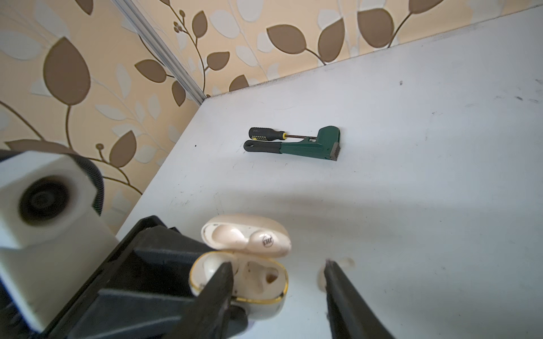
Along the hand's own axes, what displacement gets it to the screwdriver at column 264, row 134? 2.8 centimeters left, 4.4 centimeters down, 34.7 centimeters forward.
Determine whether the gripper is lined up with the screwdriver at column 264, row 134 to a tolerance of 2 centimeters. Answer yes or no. No.
